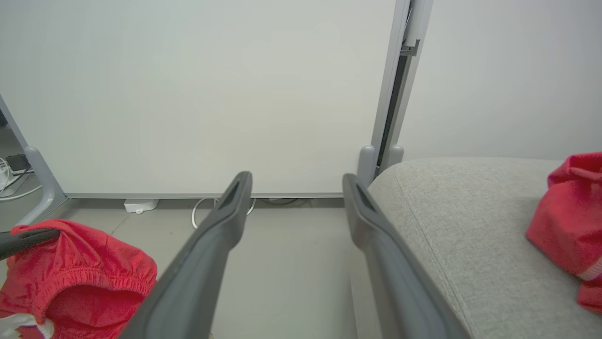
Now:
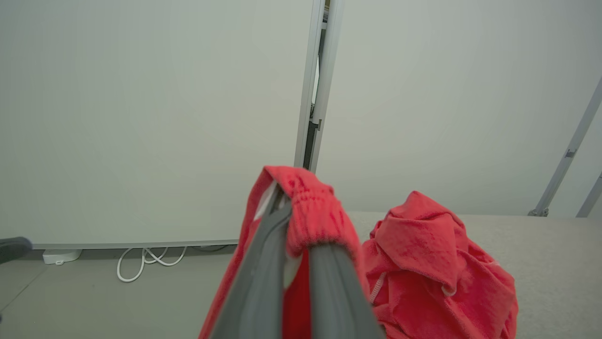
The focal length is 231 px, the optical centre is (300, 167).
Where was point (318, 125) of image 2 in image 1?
[413, 49]
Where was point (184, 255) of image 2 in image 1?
[254, 207]
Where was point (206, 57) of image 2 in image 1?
out of view
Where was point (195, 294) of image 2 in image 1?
[269, 246]
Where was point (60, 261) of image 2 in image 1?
[140, 210]
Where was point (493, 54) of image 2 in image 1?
out of view
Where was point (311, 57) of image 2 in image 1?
out of view
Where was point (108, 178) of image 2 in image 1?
[176, 125]
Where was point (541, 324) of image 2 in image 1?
out of view
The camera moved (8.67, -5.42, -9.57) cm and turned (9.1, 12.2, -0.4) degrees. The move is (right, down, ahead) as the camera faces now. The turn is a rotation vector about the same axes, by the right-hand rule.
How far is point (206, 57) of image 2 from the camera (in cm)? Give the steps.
Same point in image 1: out of view, so can't triangulate
Depth by eye ≈ 56.1 cm
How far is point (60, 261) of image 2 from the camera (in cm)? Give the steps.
Same point in image 1: (140, 210)
Lens distortion: too large to triangulate
Depth by eye ≈ 68.3 cm
